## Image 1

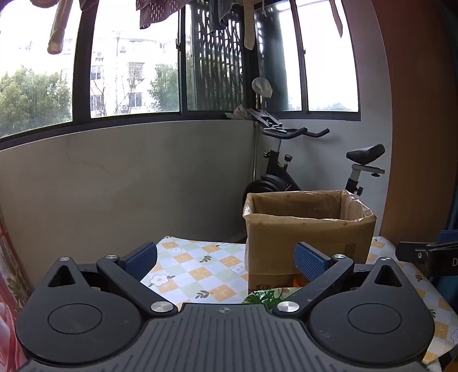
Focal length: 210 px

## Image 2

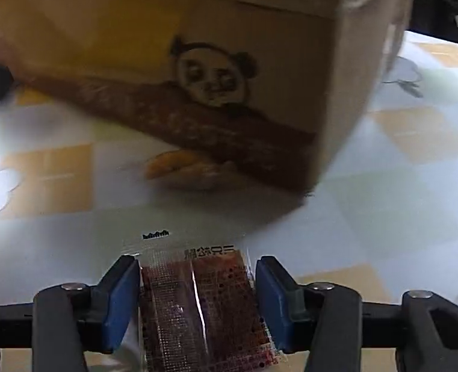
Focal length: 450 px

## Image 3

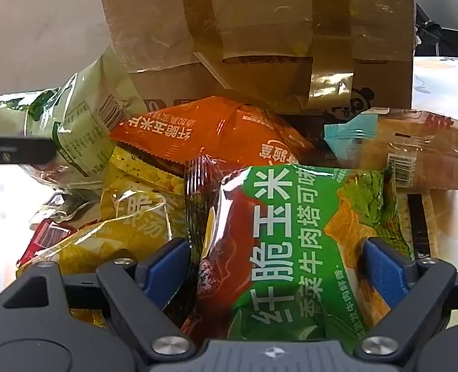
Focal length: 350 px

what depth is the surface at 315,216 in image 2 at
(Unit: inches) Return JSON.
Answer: {"value_in": 8.1}
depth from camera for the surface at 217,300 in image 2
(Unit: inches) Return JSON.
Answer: {"value_in": 5.7}
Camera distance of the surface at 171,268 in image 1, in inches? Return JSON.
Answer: {"value_in": 24.8}
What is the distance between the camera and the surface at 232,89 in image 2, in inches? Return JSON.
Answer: {"value_in": 7.7}
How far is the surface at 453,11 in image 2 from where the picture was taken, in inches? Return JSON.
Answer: {"value_in": 28.5}
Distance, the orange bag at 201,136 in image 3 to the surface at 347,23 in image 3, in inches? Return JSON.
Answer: {"value_in": 5.5}
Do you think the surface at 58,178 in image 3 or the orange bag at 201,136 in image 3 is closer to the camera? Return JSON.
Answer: {"value": "orange bag at 201,136 in image 3"}
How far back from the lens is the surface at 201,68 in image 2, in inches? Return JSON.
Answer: {"value_in": 7.8}
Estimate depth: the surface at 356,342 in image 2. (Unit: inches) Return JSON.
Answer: {"value_in": 3.0}
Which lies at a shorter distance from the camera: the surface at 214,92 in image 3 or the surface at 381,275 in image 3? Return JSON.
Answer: {"value": "surface at 381,275 in image 3"}
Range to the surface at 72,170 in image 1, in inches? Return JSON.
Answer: {"value_in": 36.4}
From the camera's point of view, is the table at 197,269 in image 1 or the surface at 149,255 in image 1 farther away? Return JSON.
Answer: {"value": "table at 197,269 in image 1"}
